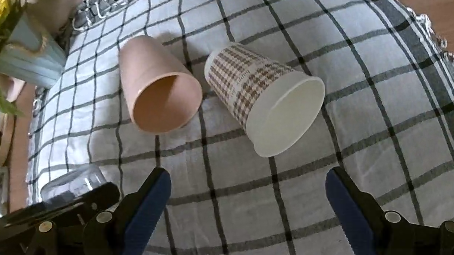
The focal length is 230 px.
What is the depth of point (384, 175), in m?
0.169
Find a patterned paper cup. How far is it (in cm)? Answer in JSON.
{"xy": [274, 102], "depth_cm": 15.2}
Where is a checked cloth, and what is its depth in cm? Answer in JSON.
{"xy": [249, 251], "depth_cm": 17.3}
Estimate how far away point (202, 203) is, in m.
0.201
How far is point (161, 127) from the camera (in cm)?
23.1
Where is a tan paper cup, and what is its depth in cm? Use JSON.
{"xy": [162, 95], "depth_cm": 23.6}
